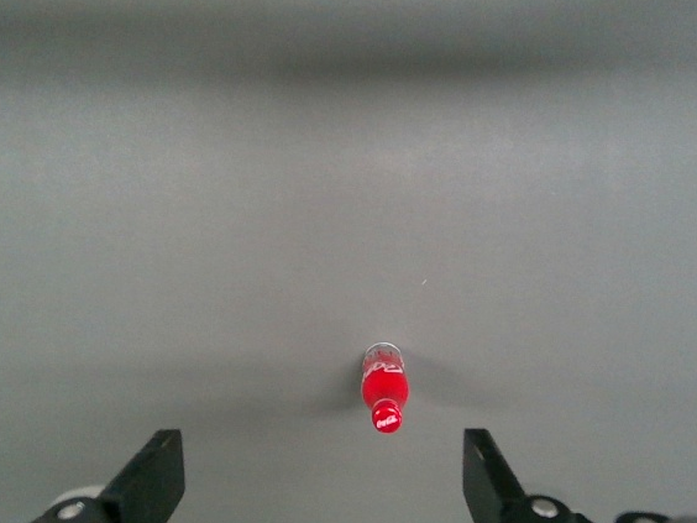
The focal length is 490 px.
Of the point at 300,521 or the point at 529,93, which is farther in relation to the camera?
the point at 300,521

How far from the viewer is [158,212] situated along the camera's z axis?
0.617m

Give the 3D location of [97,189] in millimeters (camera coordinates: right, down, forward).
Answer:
(-313, -89, 616)

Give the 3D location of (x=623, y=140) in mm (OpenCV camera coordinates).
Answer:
(329, -145, 592)

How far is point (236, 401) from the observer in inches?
25.40

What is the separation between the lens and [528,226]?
60.7cm

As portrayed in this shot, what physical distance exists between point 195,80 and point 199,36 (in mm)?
50

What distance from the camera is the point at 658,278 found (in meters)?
0.613

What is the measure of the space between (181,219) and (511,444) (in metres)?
0.525

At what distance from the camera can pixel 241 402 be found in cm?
64.5

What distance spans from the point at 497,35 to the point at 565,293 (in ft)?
1.061

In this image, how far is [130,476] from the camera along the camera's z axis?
0.375ft

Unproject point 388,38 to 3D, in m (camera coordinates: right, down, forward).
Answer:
(0.048, -0.263, 0.587)

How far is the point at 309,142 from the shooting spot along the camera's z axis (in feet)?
1.978

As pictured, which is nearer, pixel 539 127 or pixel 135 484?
pixel 135 484

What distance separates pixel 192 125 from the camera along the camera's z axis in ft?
1.980

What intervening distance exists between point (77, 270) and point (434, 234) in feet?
1.497

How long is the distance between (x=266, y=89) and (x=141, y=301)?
0.309 meters

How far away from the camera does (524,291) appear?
24.35 inches

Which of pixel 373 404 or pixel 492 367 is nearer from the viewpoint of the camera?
pixel 373 404

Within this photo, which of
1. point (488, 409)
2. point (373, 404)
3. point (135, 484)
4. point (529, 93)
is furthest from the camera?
point (488, 409)

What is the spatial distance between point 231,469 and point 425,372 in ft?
0.961

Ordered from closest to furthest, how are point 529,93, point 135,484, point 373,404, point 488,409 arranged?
1. point 135,484
2. point 373,404
3. point 529,93
4. point 488,409
